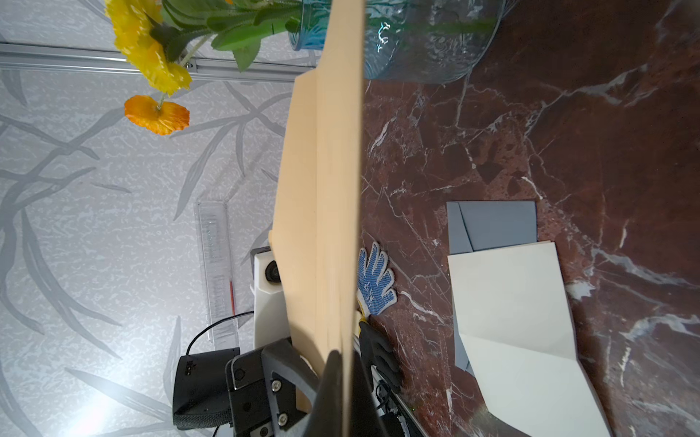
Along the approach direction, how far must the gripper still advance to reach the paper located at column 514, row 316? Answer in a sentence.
Counting only the direction the gripper points, the paper located at column 514, row 316 is ahead of the jaw tips by 13.1 centimetres.
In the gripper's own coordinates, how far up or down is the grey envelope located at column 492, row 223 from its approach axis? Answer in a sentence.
The up/down offset of the grey envelope located at column 492, row 223 from the tool axis, in gripper coordinates, is 4.1 centimetres down.
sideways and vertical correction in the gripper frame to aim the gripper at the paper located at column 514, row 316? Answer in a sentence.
The in-plane displacement from the gripper axis to the paper located at column 514, row 316 amounts to 18.2 centimetres right and 11.5 centimetres down.
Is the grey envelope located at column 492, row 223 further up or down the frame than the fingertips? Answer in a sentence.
The grey envelope located at column 492, row 223 is further up in the frame.
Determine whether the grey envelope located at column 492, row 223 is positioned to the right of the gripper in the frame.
Yep.
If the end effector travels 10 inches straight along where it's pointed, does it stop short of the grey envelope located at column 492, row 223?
Nope.
